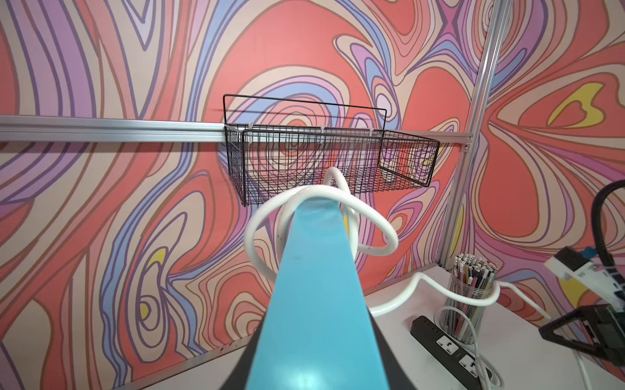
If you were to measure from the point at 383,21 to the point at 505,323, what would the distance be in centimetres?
81.0

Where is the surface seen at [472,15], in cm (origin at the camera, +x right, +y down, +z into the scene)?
(45.9, -47.9, 62.9)

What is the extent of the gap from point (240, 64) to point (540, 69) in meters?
0.78

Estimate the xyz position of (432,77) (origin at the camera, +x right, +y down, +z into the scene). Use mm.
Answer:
(339, -309, 626)

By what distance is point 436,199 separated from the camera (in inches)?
30.61

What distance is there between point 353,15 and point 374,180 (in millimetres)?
364

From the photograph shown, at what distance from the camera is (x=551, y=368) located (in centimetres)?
49.0

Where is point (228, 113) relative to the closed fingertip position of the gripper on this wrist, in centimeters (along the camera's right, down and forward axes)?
(-16.3, -19.1, 31.9)

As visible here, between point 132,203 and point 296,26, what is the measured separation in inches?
17.03

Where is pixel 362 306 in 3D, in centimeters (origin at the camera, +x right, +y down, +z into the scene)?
(1.5, 3.3, 6.7)

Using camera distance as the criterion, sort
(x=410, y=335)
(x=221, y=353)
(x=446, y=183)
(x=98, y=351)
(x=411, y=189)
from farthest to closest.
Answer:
(x=446, y=183), (x=411, y=189), (x=410, y=335), (x=221, y=353), (x=98, y=351)

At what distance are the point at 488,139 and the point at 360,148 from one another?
473 millimetres

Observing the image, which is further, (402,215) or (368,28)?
(402,215)

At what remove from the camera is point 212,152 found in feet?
1.37

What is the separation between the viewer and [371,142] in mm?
541

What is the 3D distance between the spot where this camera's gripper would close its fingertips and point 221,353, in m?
0.53

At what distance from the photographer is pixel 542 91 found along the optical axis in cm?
58.9

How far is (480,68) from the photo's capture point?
27.21 inches

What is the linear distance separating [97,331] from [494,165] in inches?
41.62

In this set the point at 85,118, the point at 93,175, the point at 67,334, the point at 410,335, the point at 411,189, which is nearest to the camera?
the point at 85,118

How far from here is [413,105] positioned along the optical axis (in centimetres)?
62.4

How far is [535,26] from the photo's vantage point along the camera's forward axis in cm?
59.1

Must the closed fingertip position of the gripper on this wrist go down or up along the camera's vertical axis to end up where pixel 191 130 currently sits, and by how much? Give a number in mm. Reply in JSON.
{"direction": "up", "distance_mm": 147}

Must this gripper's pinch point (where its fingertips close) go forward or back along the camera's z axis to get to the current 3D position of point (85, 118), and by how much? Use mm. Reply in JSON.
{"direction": "forward", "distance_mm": 199}

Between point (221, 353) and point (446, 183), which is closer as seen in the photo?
point (221, 353)

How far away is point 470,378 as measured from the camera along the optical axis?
17.24 inches

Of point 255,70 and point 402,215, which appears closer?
point 255,70
